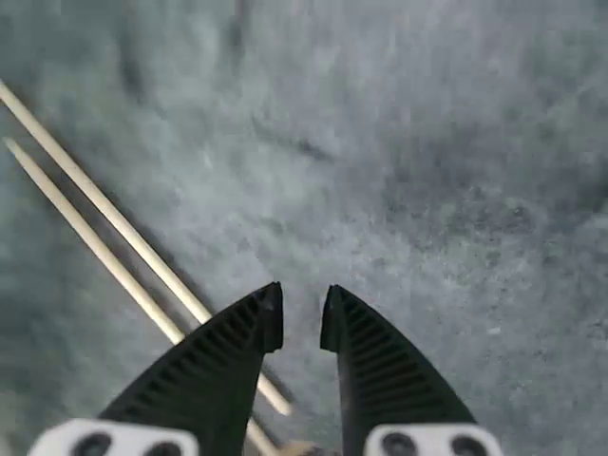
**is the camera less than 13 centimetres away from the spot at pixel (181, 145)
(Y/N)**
N.

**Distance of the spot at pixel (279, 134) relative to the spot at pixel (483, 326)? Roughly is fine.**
12 centimetres.

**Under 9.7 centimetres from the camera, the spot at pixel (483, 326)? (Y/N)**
N.

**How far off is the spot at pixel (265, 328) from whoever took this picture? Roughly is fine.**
11 centimetres.

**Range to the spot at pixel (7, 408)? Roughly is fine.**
21 centimetres.

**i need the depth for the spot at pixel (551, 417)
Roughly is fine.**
20 centimetres.

